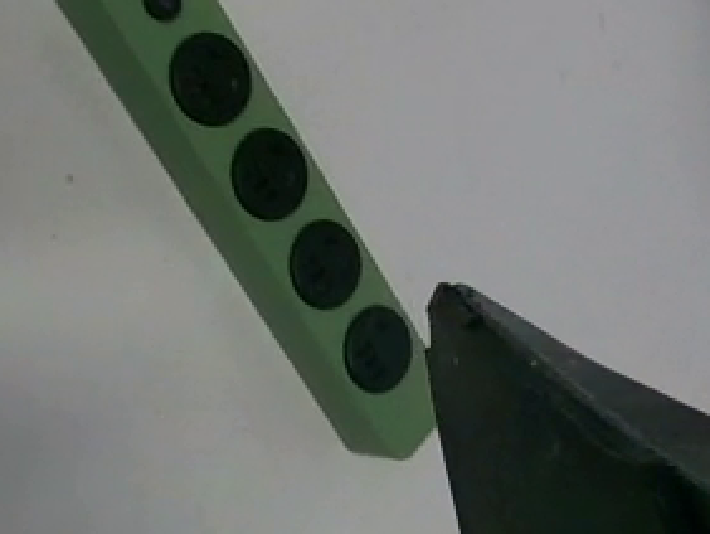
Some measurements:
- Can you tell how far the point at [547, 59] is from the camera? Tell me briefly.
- The point at [547, 59] sits about 0.548m away.
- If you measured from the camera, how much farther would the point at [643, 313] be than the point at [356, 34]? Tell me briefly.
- by 0.135m
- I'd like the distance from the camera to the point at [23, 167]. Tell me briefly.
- 0.352m, roughly.
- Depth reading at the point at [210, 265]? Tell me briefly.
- Somewhere near 0.404m.
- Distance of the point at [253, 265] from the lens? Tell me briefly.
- Somewhere near 0.397m.
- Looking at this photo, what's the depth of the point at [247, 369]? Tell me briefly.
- Around 0.416m.
